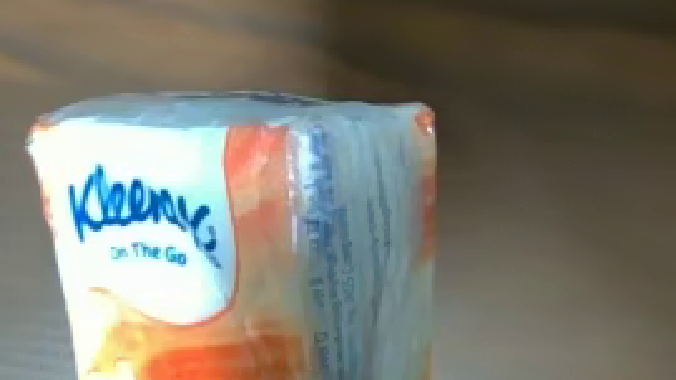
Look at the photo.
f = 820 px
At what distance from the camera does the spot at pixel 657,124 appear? 19.6 cm.
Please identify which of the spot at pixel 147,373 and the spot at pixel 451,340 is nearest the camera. The spot at pixel 147,373.
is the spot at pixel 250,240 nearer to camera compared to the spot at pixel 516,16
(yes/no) Yes.
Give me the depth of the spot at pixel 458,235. 19.8 cm.
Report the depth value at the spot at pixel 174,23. 20.5 cm.
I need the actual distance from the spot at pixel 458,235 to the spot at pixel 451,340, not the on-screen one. 2.5 cm.
